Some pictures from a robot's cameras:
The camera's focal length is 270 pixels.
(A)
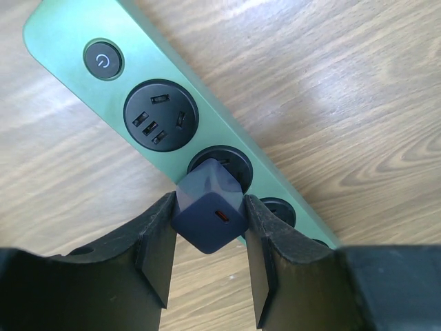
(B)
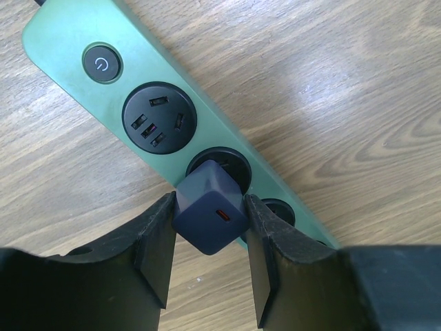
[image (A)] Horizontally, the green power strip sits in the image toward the left.
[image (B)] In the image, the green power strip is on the left.
